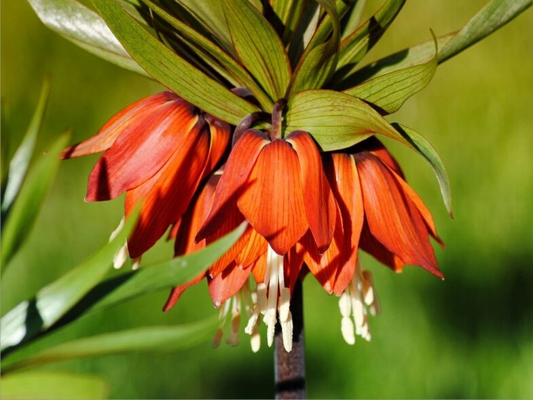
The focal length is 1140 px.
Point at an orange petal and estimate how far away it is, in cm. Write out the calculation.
Position in the image: (346, 214)
Edge pixels: (342, 291), (345, 154)
Span in pixels = √((345 - 342)² + (291 - 154)²) = 137 px
Real span ≈ 5.6 cm
Distance from the camera = focal length × real span / span in pixels = 1140 × 5.6 / 137 = 46.6 cm
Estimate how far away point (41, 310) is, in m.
0.366
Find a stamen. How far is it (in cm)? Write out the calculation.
Position in the image: (358, 305)
Edge pixels: (353, 343), (360, 262)
Span in pixels = √((360 - 353)² + (343 - 262)²) = 81 px
Real span ≈ 3.6 cm
Distance from the camera = focal length × real span / span in pixels = 1140 × 3.6 / 81 = 50.7 cm
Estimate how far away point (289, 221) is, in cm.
43.5
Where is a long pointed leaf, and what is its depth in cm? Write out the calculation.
Position in the image: (354, 128)
Edge pixels: (292, 100), (444, 168)
Span in pixels = √((444 - 292)² + (168 - 100)²) = 167 px
Real span ≈ 6.6 cm
Distance from the camera = focal length × real span / span in pixels = 1140 × 6.6 / 167 = 45.1 cm
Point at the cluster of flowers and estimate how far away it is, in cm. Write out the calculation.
Position in the image: (271, 205)
Edge pixels: (70, 148), (440, 273)
Span in pixels = √((440 - 70)² + (273 - 148)²) = 391 px
Real span ≈ 15.8 cm
Distance from the camera = focal length × real span / span in pixels = 1140 × 15.8 / 391 = 46.1 cm
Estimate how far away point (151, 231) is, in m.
0.460
